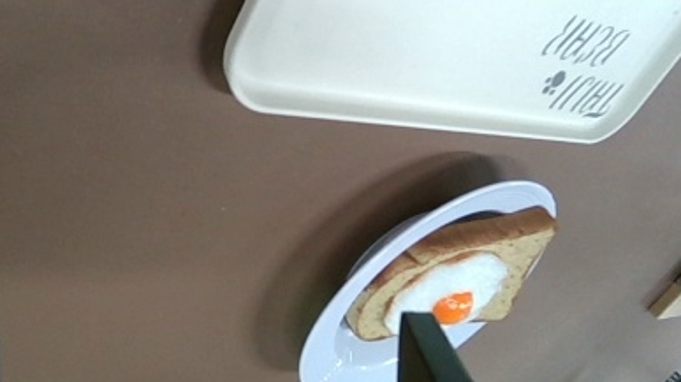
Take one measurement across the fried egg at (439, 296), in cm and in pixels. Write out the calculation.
True size ~ 9.0 cm
Edge pixels: (386, 314), (505, 276)
Apparent size = sqrt((505 - 386)**2 + (314 - 276)**2) = 125 px
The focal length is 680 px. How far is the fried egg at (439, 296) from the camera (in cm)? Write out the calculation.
Distance = focal length * true size / apparent size = 680 * 9.0 / 125 = 49.0 cm
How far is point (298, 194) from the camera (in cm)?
38.7
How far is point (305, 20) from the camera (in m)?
0.307
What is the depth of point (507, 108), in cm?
43.8
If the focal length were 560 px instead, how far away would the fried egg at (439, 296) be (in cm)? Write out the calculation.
Distance = focal length * true size / apparent size = 560 * 9.0 / 125 = 40.3 cm
